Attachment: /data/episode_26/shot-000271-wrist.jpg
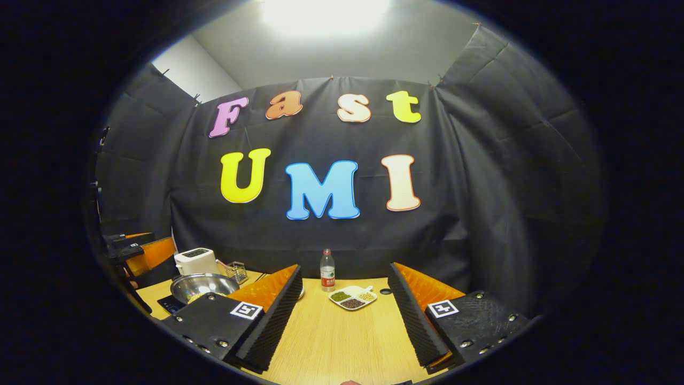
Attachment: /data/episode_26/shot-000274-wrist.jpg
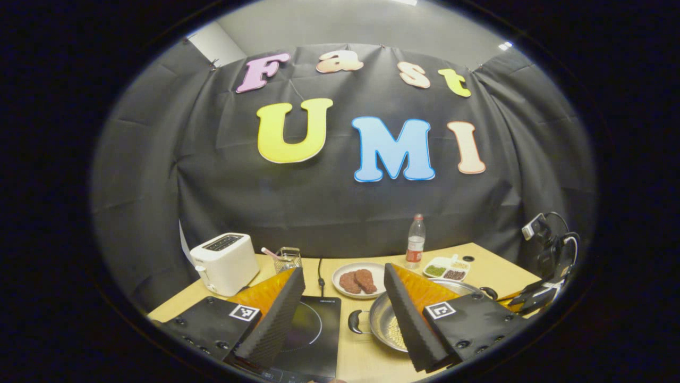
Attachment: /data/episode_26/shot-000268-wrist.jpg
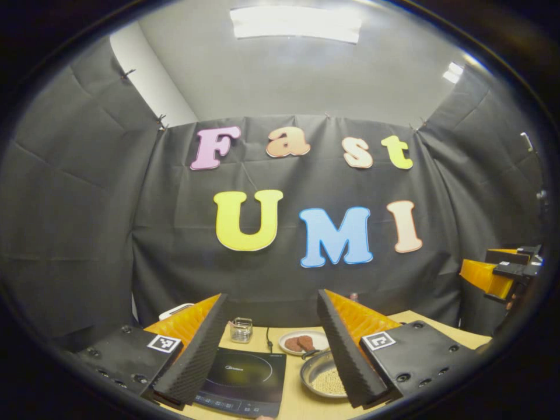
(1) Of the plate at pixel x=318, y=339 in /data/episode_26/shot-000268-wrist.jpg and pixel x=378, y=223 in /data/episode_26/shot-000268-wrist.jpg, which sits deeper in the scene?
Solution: It's pixel x=378, y=223 in /data/episode_26/shot-000268-wrist.jpg.
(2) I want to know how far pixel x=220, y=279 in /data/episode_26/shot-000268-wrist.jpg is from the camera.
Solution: Looks like 0.844 metres.
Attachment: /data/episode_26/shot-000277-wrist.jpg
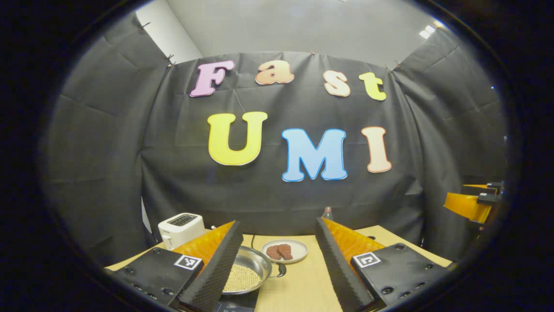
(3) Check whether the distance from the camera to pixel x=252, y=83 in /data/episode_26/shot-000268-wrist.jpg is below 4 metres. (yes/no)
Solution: yes
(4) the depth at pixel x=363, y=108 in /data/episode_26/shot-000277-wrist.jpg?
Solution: Close to 0.943 metres.
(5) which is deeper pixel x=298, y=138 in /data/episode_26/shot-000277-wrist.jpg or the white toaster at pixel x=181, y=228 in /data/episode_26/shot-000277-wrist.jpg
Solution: The farther one is pixel x=298, y=138 in /data/episode_26/shot-000277-wrist.jpg.
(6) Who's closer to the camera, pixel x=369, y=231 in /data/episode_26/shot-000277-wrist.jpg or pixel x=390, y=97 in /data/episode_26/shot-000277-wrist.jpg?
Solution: The closer one is pixel x=369, y=231 in /data/episode_26/shot-000277-wrist.jpg.
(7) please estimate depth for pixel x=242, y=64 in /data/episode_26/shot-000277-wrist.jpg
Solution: Close to 1.032 metres.
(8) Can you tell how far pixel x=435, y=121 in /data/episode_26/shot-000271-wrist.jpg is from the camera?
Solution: Estimated at 0.816 metres.
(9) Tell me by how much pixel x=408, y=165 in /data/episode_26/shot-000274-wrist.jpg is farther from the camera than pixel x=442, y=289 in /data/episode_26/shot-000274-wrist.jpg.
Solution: 0.609 metres more distance.
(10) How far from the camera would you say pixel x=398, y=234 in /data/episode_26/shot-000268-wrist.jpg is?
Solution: Approximately 0.903 metres.
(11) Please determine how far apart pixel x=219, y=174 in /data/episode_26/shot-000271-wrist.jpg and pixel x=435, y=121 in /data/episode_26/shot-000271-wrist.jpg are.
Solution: I get 1.308 metres.
